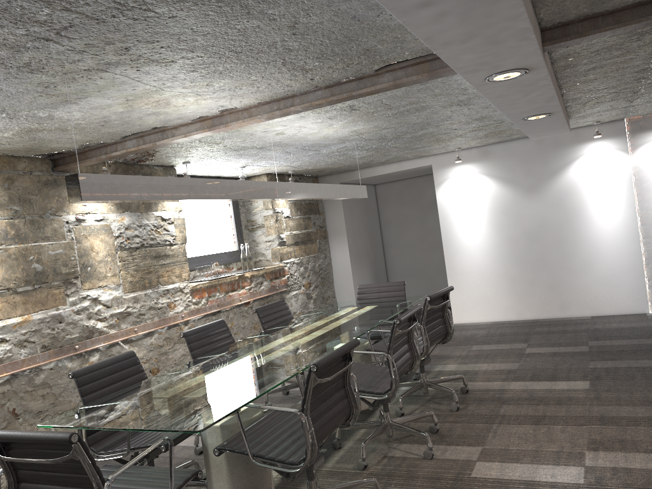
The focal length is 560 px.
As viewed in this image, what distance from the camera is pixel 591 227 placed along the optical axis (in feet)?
21.0

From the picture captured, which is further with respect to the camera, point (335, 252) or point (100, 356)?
point (335, 252)

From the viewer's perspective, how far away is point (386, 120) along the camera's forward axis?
4.30 m

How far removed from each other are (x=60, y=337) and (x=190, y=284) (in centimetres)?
143

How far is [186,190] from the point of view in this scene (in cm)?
283

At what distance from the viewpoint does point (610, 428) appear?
3.32 metres

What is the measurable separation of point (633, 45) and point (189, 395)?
2.96 metres

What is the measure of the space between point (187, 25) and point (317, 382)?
4.88 ft

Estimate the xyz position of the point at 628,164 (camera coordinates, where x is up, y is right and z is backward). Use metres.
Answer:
(0.87, 3.32, -6.18)

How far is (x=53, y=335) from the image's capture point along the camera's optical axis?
378 centimetres

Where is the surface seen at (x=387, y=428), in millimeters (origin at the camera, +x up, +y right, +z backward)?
(-1129, 378, -3471)

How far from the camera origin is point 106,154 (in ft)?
12.2

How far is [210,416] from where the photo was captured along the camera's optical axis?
2239mm

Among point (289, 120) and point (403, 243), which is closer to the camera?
point (289, 120)

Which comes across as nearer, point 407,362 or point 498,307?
point 407,362

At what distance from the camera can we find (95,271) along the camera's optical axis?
13.7 ft

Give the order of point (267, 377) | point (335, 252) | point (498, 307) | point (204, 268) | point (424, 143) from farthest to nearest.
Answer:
point (335, 252) > point (498, 307) > point (424, 143) > point (204, 268) > point (267, 377)

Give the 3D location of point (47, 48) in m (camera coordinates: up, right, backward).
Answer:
(0.69, -0.98, -1.99)

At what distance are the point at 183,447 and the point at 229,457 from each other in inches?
53.0

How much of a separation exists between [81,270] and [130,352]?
1.04m

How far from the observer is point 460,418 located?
150 inches

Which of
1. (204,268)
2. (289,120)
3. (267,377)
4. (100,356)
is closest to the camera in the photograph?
(267,377)

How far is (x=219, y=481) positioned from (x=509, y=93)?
2626 millimetres
